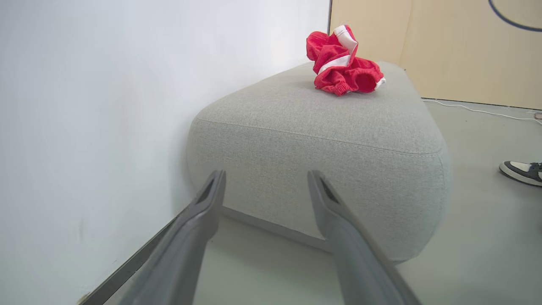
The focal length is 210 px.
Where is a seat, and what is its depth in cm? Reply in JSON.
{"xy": [317, 126], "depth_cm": 37.0}
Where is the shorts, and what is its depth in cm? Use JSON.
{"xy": [342, 63], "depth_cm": 45.2}
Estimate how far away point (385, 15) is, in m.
1.59
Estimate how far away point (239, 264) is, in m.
0.51
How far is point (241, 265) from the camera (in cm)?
50.4
